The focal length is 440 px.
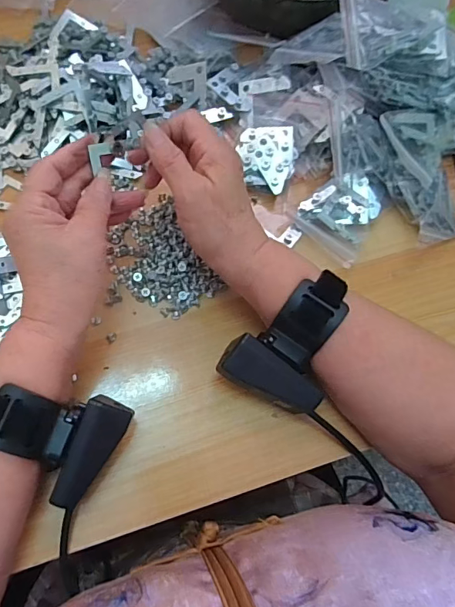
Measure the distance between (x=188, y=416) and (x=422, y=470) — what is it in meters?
0.16

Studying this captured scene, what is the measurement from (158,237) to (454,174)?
287 mm

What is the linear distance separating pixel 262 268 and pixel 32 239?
0.15m

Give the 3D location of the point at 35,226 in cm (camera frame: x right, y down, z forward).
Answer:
(-11.4, -4.5, 24.8)

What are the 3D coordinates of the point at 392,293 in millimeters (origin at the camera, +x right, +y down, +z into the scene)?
(133, -7, 392)

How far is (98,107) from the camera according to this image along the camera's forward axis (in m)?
0.38

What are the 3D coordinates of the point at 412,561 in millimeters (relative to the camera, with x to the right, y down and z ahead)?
(76, 109, 193)

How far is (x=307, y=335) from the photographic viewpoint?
300mm

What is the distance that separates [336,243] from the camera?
0.39 metres

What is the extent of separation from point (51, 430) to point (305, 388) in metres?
0.17

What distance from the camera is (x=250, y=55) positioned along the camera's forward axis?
0.44m

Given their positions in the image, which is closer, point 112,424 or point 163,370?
point 112,424

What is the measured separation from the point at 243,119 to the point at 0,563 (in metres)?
0.40

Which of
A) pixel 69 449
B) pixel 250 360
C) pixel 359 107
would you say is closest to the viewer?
pixel 69 449

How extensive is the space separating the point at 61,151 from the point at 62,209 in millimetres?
35

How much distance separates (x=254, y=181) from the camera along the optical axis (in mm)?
403

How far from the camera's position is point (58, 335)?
0.822 ft

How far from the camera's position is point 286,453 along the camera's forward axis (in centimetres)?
32.6

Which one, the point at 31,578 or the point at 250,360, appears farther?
the point at 31,578

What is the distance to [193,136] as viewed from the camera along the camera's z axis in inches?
11.86

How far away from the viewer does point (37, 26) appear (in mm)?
432

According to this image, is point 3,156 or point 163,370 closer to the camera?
point 163,370

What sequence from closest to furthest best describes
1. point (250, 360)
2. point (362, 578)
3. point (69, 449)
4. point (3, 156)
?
point (362, 578) → point (69, 449) → point (250, 360) → point (3, 156)
